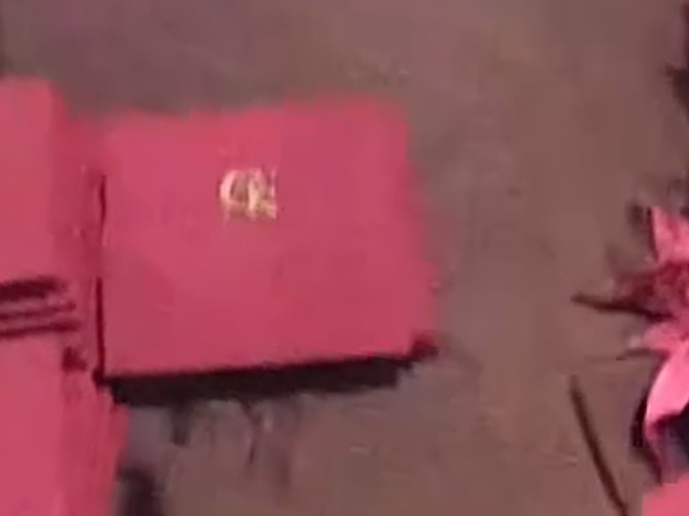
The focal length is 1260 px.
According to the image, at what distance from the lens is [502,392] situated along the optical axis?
59.1 cm

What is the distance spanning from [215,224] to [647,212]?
236mm

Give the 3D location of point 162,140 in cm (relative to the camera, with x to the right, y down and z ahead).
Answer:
(-9.0, -5.7, 62.2)

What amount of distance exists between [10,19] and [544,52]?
35.2cm

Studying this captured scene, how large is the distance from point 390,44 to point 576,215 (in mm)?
185

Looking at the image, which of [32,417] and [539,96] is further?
[539,96]

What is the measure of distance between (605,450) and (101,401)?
8.88 inches

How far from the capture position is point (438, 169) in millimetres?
716

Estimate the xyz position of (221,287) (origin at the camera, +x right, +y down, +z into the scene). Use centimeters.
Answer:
(-5.8, 1.4, 59.3)

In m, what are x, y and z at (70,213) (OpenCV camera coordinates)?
(-0.129, -0.021, 0.594)

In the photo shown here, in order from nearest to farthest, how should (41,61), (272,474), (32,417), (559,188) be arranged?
(32,417) < (272,474) < (559,188) < (41,61)

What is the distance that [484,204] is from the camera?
69.7 cm

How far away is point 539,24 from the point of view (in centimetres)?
81.7

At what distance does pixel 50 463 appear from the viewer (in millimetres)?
498

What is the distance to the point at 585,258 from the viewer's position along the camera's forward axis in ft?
2.187

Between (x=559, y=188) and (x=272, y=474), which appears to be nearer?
(x=272, y=474)

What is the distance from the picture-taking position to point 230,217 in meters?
0.605

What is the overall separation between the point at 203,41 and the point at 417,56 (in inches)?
5.49

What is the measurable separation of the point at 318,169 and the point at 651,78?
0.876ft

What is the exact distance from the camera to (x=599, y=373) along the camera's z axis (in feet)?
1.967

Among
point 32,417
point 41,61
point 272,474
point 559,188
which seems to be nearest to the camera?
point 32,417

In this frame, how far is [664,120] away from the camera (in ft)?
2.473
